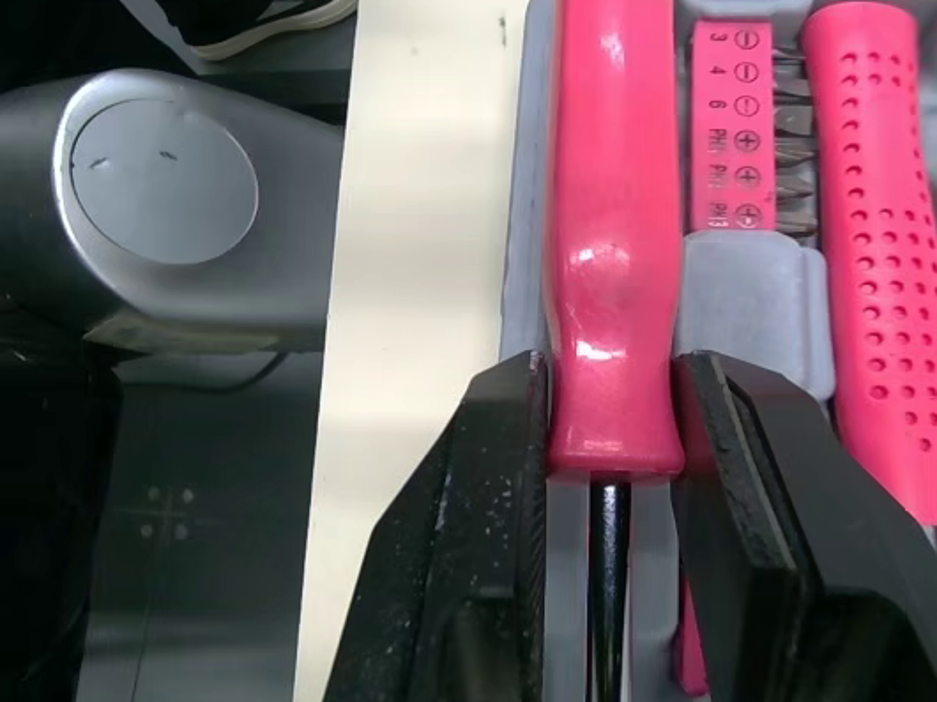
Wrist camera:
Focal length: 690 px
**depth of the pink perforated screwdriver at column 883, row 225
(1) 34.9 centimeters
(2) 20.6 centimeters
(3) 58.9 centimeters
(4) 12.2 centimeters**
4

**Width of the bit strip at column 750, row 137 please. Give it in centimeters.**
1.6 centimeters

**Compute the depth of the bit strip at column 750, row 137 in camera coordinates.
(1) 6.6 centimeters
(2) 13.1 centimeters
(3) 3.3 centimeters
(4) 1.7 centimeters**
2

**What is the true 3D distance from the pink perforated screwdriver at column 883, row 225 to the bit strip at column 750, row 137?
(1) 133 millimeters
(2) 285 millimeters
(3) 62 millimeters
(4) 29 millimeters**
4

